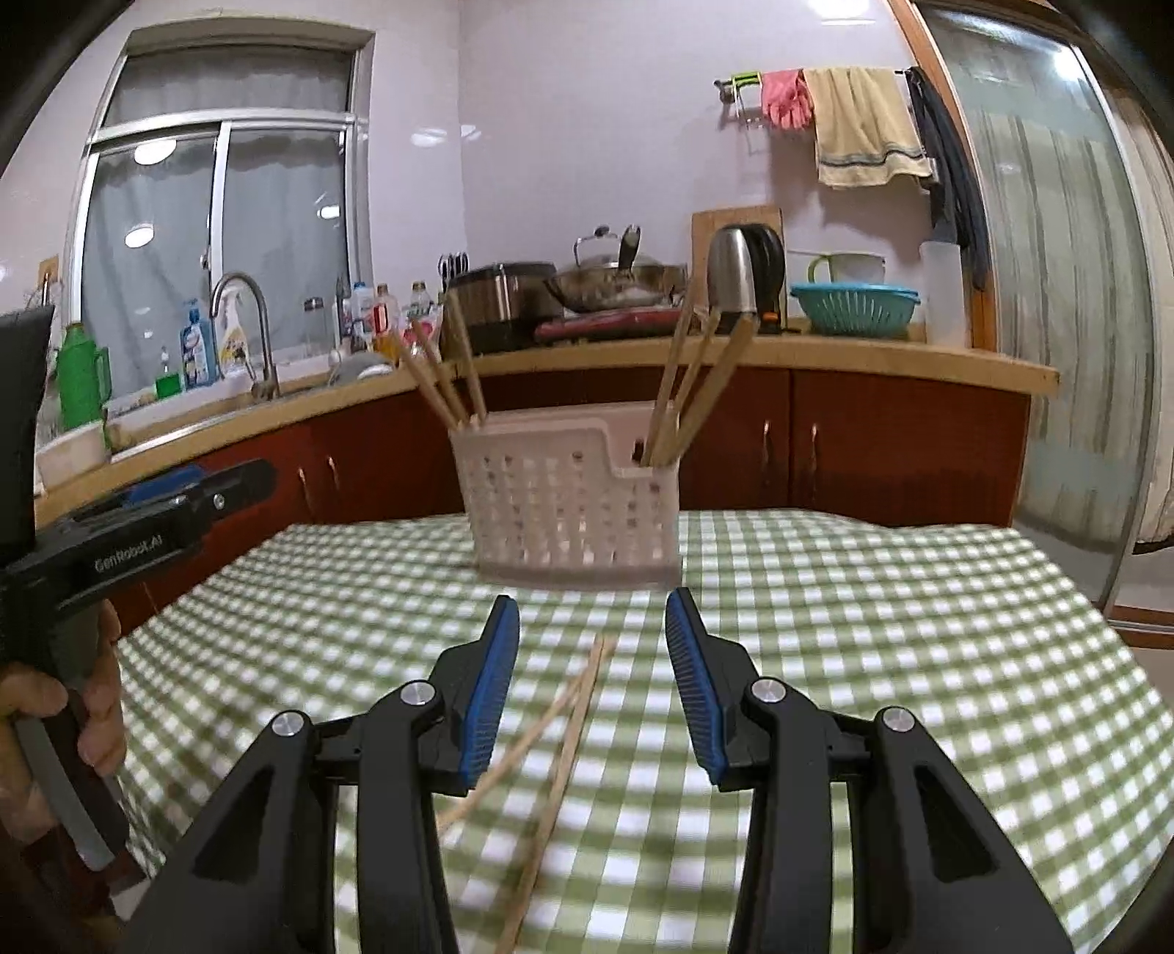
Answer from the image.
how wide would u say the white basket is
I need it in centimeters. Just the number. 17.9
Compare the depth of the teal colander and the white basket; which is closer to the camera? white basket
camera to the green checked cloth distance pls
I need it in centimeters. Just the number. 25.3
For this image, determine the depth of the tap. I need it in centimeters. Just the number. 94.9
